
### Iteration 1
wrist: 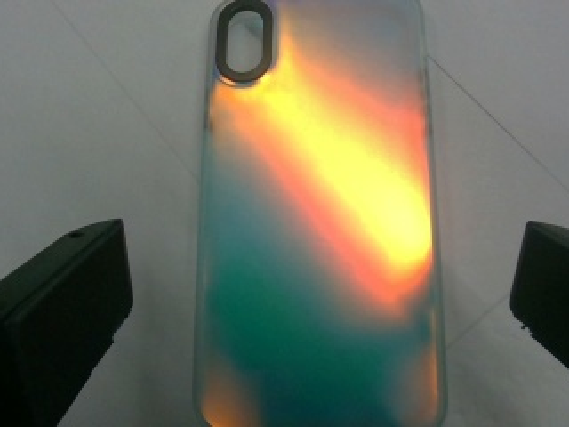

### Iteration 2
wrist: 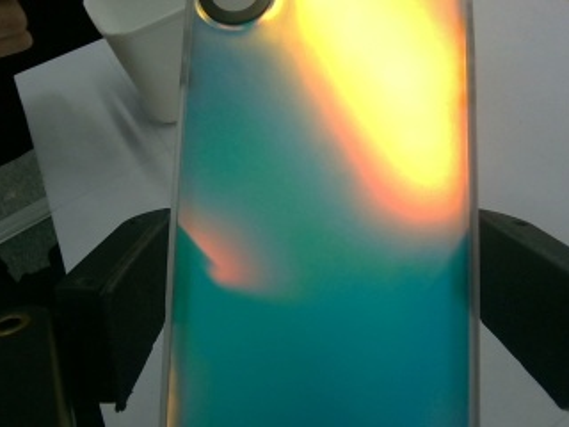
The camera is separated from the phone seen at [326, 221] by 8.1 centimeters.
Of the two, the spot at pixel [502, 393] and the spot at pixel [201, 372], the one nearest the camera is the spot at pixel [201, 372].
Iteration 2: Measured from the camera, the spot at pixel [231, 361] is 7.9 centimeters away.
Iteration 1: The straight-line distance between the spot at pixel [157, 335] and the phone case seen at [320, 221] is 6.6 centimeters.
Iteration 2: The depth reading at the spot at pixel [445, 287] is 8.0 centimeters.
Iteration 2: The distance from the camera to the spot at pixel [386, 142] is 8.3 centimeters.
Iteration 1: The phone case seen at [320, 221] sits 12.9 centimeters from the camera.
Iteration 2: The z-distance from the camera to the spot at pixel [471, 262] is 8.1 centimeters.
